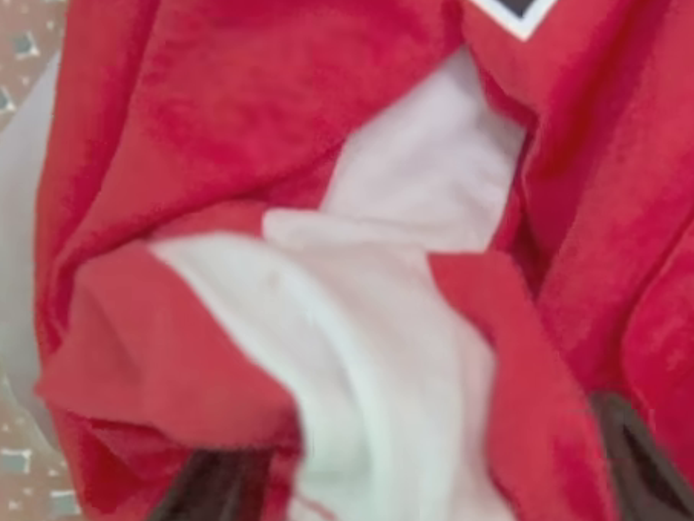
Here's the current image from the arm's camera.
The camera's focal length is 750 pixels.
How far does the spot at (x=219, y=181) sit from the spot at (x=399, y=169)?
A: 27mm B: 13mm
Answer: A
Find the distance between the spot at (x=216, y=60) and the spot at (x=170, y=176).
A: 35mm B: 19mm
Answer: B
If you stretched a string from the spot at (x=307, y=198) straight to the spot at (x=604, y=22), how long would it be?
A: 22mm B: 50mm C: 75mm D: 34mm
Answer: B
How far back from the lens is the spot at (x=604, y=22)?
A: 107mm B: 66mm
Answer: A
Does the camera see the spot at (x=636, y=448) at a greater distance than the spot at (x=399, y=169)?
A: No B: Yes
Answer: A
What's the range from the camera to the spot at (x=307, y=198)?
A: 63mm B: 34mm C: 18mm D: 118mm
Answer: D
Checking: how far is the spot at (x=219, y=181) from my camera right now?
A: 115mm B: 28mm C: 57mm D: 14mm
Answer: A
